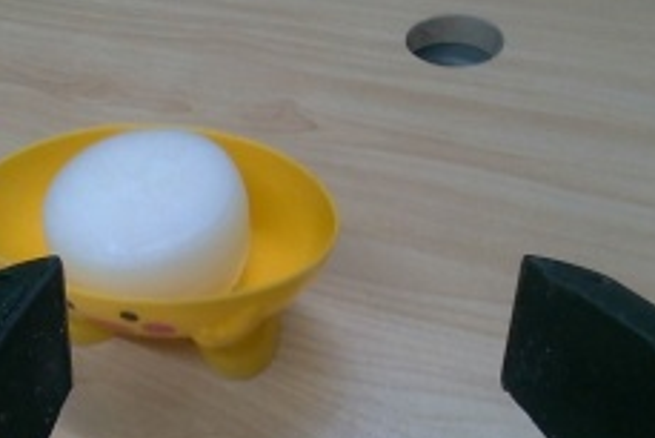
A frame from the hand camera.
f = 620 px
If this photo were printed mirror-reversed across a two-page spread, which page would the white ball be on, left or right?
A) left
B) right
B

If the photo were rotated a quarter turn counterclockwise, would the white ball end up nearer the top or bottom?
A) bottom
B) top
A

